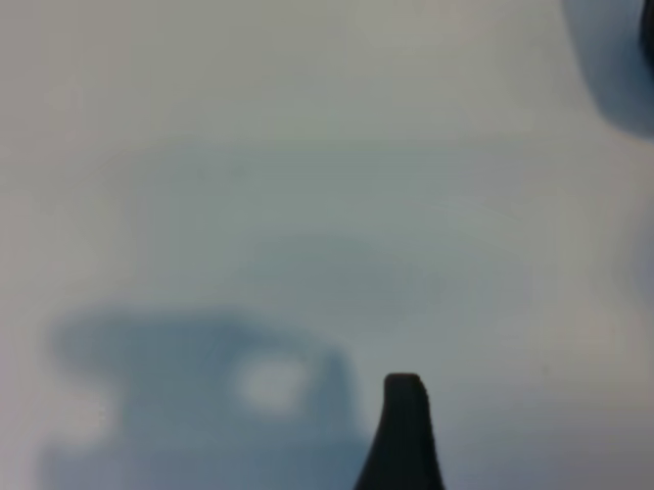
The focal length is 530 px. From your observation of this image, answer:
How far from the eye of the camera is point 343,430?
279 mm

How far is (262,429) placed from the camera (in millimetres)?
278

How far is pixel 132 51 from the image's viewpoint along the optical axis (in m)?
0.40

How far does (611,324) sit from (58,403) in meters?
0.31

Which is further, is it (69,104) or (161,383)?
(69,104)

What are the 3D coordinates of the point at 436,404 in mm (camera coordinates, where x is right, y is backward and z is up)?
(56, -285, -93)

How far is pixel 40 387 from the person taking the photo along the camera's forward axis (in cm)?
28.5

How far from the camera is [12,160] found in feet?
1.15

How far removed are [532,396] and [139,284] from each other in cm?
23.2

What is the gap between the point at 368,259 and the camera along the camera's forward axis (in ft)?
1.06

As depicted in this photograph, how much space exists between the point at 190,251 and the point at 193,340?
5.6 centimetres

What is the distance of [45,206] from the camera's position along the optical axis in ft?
1.10

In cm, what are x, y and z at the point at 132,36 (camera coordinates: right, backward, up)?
(-15.3, -40.5, 14.9)

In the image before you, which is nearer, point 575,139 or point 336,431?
point 336,431

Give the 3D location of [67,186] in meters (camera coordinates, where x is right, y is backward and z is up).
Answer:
(-0.171, -0.343, 0.029)

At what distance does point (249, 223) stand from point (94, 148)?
121mm

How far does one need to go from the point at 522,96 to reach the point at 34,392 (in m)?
0.36

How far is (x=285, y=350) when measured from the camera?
0.30 meters

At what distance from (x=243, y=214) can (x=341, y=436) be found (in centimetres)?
14.6

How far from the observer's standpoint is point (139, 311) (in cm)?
30.6
